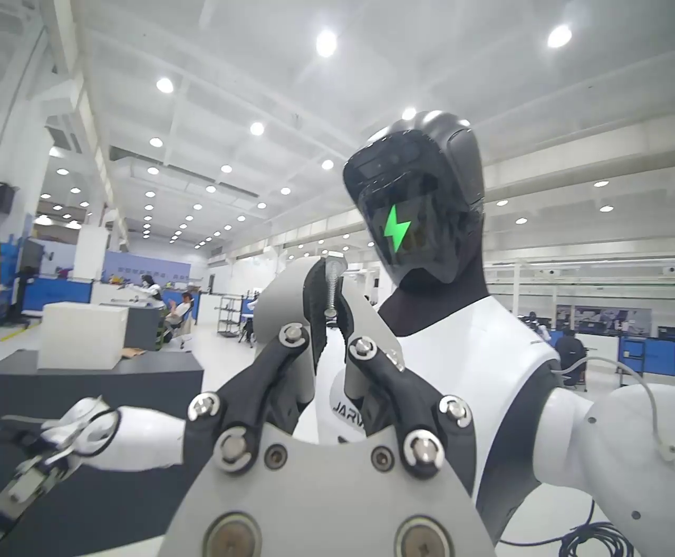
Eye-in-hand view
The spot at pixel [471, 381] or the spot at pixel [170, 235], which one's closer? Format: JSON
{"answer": "spot at pixel [471, 381]"}
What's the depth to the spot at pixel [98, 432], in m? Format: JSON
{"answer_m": 0.39}
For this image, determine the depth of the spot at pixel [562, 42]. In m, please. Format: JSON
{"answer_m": 2.26}
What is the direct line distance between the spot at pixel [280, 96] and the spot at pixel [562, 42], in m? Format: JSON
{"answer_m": 3.48}
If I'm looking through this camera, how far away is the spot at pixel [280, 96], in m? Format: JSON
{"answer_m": 3.67}
